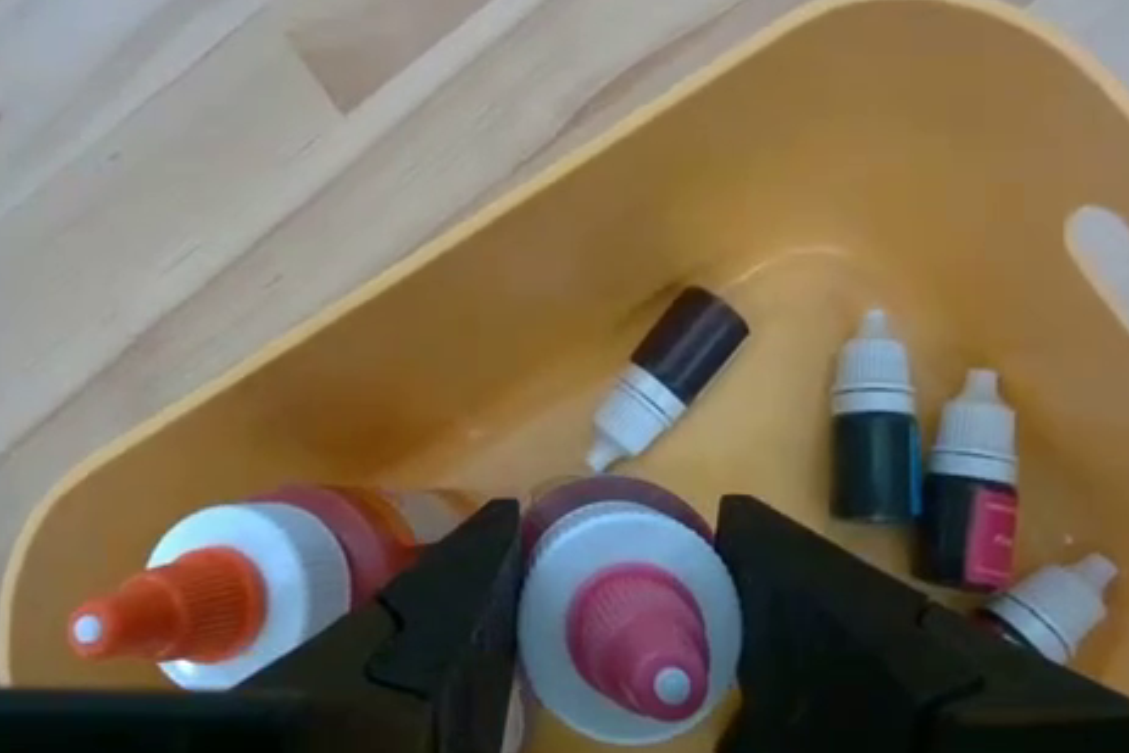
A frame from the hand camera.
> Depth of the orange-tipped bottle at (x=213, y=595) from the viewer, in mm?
It's about 99 mm away.
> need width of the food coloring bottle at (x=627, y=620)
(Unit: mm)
Close to 25 mm.
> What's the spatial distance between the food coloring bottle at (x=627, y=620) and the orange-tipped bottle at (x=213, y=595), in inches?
Looks like 2.1 in.
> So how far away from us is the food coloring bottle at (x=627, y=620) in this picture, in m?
Looks like 0.083 m.
